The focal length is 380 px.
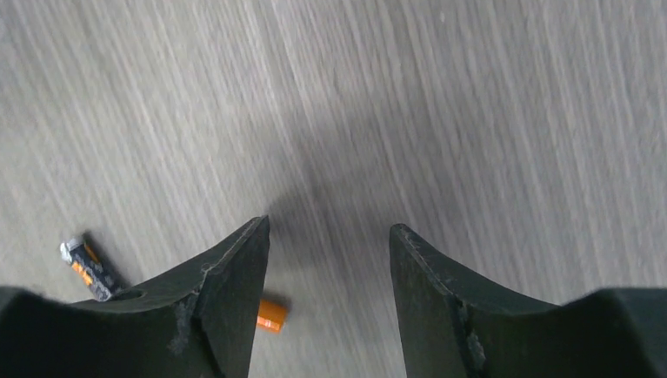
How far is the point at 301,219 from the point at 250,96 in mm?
53

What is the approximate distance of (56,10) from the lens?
0.142 meters

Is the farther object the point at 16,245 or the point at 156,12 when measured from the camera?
the point at 16,245

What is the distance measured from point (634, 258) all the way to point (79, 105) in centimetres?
23.2

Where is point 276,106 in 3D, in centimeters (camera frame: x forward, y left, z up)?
(14.6, 2.2, 3.2)

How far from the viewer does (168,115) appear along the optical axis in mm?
148

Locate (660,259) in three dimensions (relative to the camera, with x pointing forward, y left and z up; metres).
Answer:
(0.151, -0.133, -0.029)

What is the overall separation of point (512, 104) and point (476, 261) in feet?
0.209

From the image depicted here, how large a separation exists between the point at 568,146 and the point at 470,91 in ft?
0.144

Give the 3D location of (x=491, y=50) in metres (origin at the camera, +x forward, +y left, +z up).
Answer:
(0.138, -0.059, 0.051)

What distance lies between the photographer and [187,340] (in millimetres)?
68

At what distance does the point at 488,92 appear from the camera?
141 millimetres

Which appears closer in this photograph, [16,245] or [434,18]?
[434,18]

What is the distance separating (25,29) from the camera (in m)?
0.144

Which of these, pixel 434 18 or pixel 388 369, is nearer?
pixel 434 18

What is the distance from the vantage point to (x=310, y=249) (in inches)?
6.16

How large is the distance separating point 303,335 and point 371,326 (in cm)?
3.0

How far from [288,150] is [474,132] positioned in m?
0.073

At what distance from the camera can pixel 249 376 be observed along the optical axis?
17.0cm

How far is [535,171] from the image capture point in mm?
146

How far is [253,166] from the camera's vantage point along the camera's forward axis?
0.151 m
